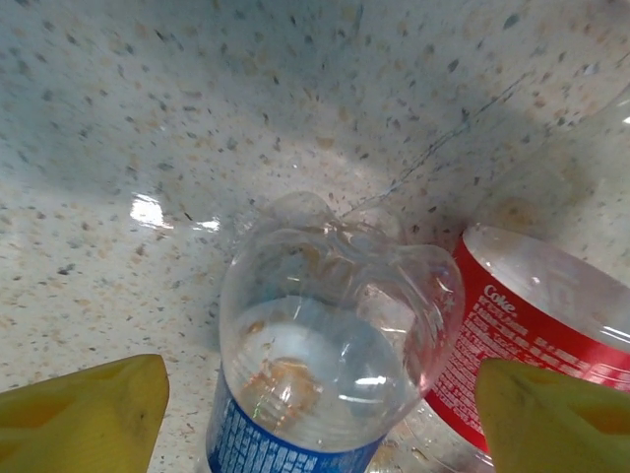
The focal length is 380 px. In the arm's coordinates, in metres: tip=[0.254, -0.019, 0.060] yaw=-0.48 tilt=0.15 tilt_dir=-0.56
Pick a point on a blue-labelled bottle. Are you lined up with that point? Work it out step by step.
Blue-labelled bottle: at (320, 374)
Spot straight below the gripper: (301, 276)
Offset right in the image ≈ 0.002 m
Offset up in the image ≈ -0.008 m
Image right, in the arm's axes = (cos(yaw), sin(yaw)) = (cos(-0.48), sin(-0.48)) = (0.887, -0.462)
Image up, in the arm's axes = (-sin(yaw), cos(yaw)) = (0.462, 0.887)
Move = offset right × image right + offset up × image up = 0.002 × (0.887, -0.462) + (-0.008) × (0.462, 0.887) = (-0.002, -0.008) m
Target = tip + move = (0.254, -0.019) + (-0.002, -0.008) = (0.252, -0.027) m
Distance to move = √((-0.002)² + (-0.008)²) = 0.008 m
Lined up (within 0.02 m)? 0.008 < 0.02, so yes
